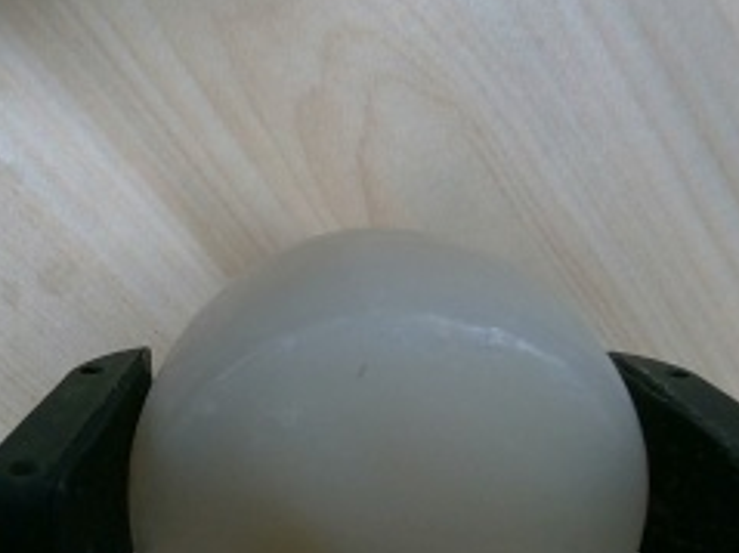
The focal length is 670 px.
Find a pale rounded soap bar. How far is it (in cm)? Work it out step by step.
Position in the image: (388, 455)
Endpoints: (131, 475), (644, 475)
Span in the image = 644 - 131 = 513 px
Physical span ≈ 6.2 cm
Distance from the camera = focal length · physical span / span in the image = 670 · 6.2 / 513 = 8.1 cm
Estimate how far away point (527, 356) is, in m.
0.072
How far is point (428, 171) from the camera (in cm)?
14.6
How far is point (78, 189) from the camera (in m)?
0.140
